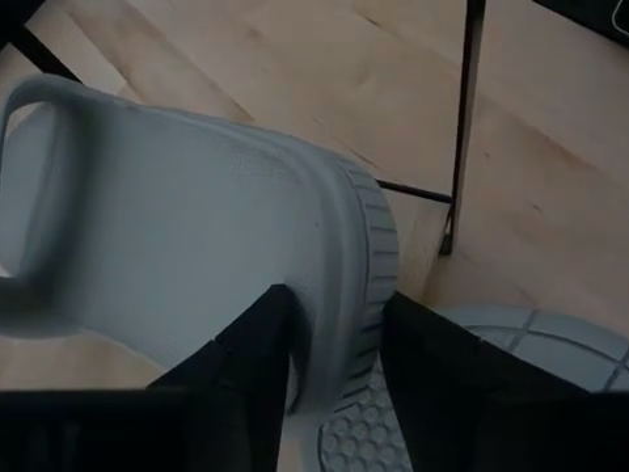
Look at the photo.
Is the spot at (146, 169) in excess of 10 inches from the lens? Yes or no?
Answer:
No
Is the spot at (442, 348) in excess of 6.8 inches from the lens? Yes or no?
Answer:
No
Is the spot at (446, 355) in excess of 6 inches from the lens? Yes or no?
Answer:
No
Is the spot at (513, 273) in excess of 4 inches from the lens? Yes or no?
Answer:
Yes
